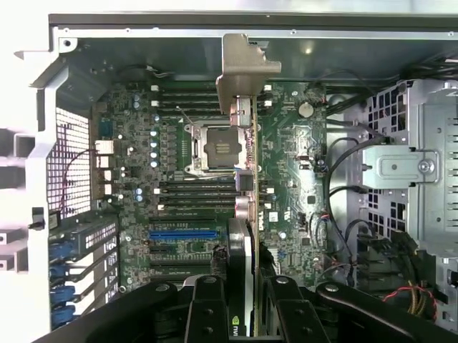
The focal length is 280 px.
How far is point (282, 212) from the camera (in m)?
0.39
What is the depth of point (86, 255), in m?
0.29
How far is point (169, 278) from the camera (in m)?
0.39
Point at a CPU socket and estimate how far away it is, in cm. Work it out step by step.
Location: (214, 150)
Edges: (215, 120), (215, 176)
Span in the image = 176 - 120 = 56 px
True span ≈ 7.5 cm
Depth = focal length × true span / span in the image = 280 × 7.5 / 56 = 37.5 cm
